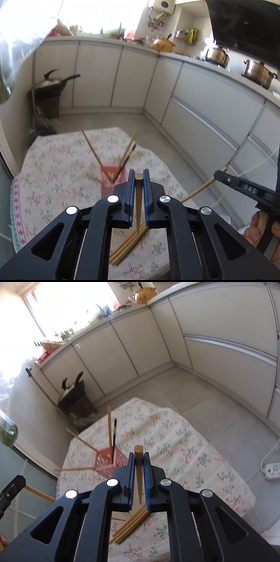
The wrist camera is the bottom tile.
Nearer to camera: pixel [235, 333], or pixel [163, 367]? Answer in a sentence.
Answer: Pretty sure it's pixel [235, 333].
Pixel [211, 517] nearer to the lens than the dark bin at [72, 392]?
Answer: Yes.
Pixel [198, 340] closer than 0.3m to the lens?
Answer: No.
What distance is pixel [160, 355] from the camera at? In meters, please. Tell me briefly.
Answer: Looks like 1.242m.
